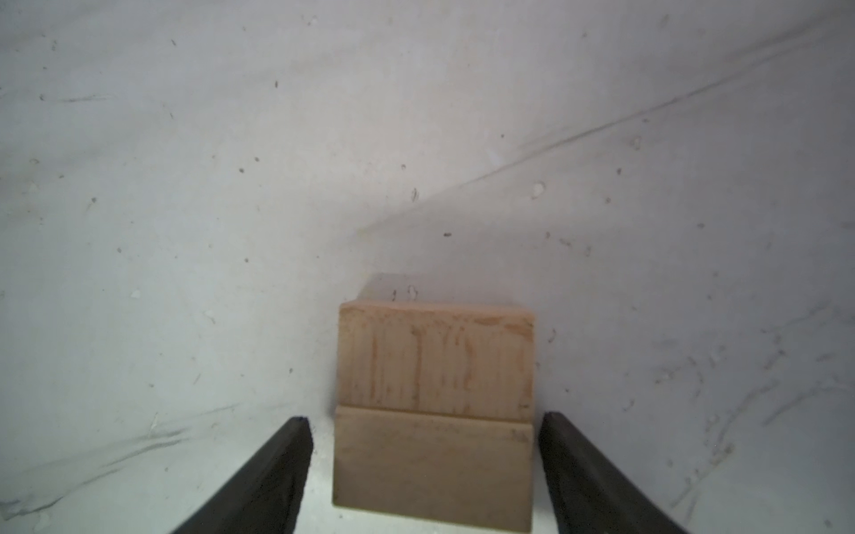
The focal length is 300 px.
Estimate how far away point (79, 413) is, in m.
0.123
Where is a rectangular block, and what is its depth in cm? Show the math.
Position in the image: (441, 468)
Endpoints: (334, 459), (532, 478)
Size in the image = √((532 - 334)² + (478 - 459)²) = 199 px
Actual size ≈ 6.0 cm
Distance from the camera = focal length × actual size / size in the image = 300 × 6.0 / 199 = 9.0 cm
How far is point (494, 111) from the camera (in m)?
0.103
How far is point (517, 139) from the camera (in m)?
0.102
